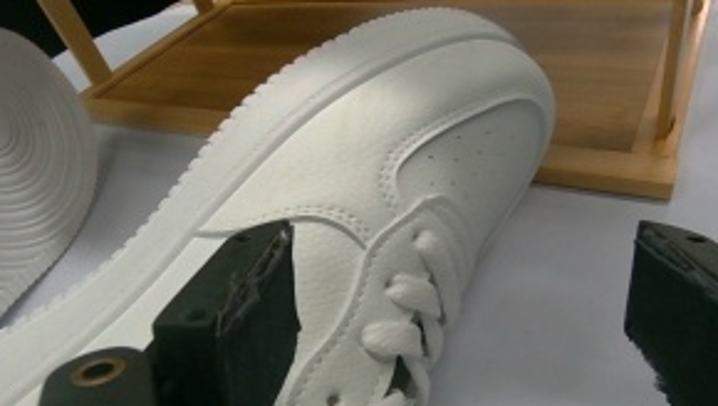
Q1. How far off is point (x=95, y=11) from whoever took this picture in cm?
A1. 146.0 centimetres

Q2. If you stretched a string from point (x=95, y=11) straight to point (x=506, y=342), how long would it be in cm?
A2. 154.7 centimetres

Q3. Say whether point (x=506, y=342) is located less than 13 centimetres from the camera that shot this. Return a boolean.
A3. false

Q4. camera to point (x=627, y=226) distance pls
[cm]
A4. 22.8 centimetres

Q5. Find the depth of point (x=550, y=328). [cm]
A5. 20.2 centimetres

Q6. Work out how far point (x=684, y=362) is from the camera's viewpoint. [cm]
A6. 7.8 centimetres

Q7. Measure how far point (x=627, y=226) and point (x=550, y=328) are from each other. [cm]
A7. 6.4 centimetres

